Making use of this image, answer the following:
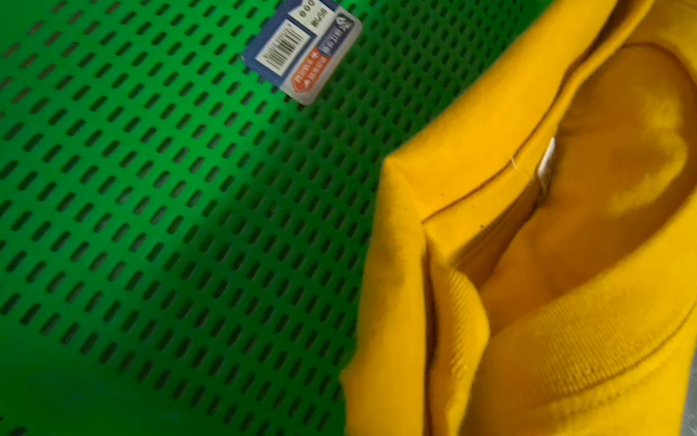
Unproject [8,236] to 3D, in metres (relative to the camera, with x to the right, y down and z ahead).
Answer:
(-0.117, 0.007, 0.167)

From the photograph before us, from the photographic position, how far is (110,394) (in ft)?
0.523

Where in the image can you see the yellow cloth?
[567, 312]

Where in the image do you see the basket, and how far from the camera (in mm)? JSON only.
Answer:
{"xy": [102, 250], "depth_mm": 170}

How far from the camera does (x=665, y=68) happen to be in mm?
134

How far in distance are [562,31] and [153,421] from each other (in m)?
0.196

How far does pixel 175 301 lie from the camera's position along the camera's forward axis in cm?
16.8

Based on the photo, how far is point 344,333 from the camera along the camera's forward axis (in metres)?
0.173

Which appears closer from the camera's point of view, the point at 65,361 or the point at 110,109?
the point at 65,361

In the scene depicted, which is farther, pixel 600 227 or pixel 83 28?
pixel 83 28

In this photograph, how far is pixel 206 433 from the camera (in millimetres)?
160

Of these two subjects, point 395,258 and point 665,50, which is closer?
point 395,258

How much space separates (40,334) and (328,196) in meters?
0.110

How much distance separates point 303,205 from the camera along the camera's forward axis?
18.4 cm

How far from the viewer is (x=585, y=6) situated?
13.4 cm

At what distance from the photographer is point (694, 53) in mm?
129

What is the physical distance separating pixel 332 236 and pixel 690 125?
0.145 m

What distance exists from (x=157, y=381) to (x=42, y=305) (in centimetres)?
4.6

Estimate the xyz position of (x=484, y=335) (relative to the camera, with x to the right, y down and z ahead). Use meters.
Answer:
(0.031, 0.025, 0.086)
